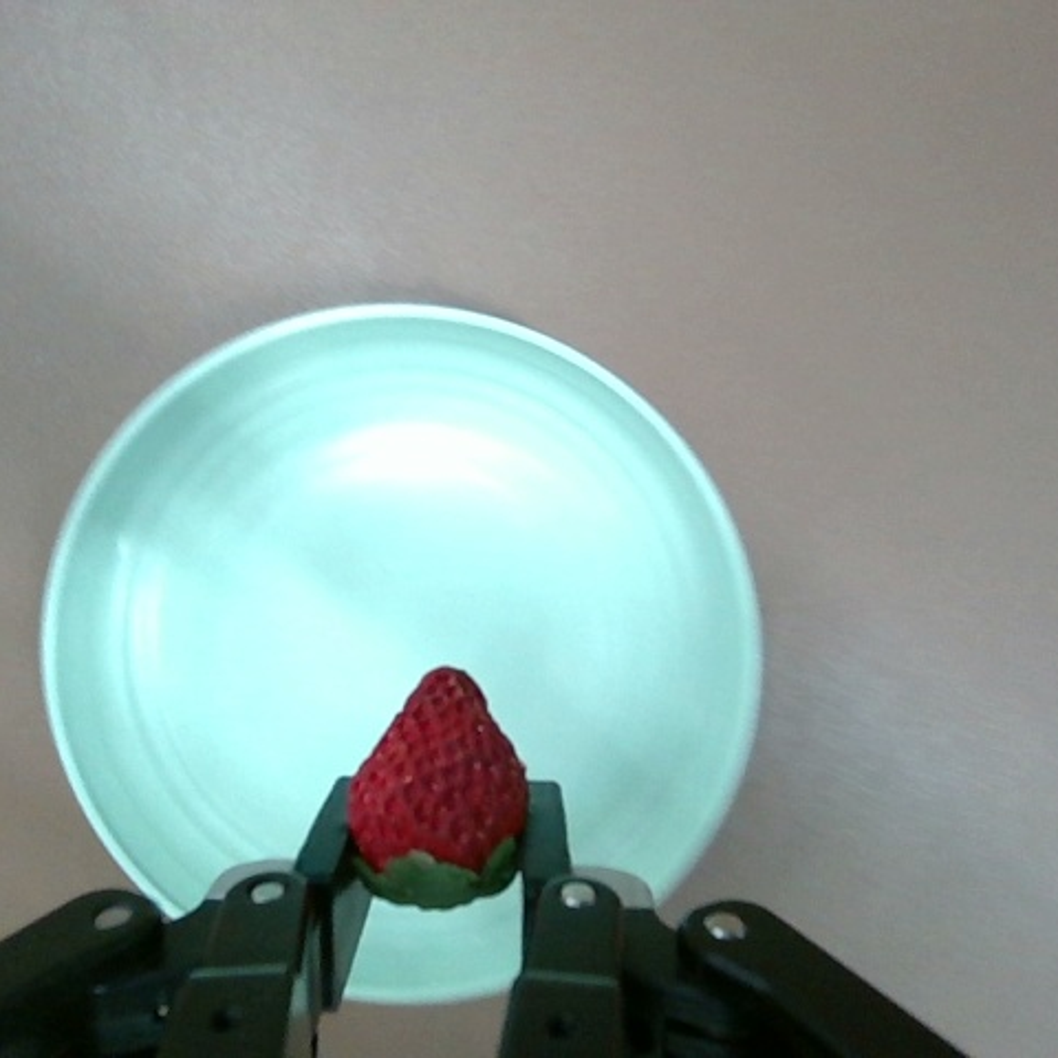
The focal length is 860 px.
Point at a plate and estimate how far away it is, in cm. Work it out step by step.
Location: (371, 497)
Opposite edges: (43, 616), (752, 594)
Apparent size = √((752 - 43)² + (616 - 594)²) = 709 px
Physical size ≈ 19.6 cm
Depth = focal length · physical size / apparent size = 860 · 19.6 / 709 = 23.8 cm
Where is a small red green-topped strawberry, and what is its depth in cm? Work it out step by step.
Location: (439, 794)
Opposite edges: (438, 668), (438, 907)
Apparent size = 907 - 668 = 239 px
Physical size ≈ 4.0 cm
Depth = focal length · physical size / apparent size = 860 · 4.0 / 239 = 14.4 cm
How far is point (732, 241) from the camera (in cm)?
25.0
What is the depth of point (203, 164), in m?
0.25
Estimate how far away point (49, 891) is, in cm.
27.4
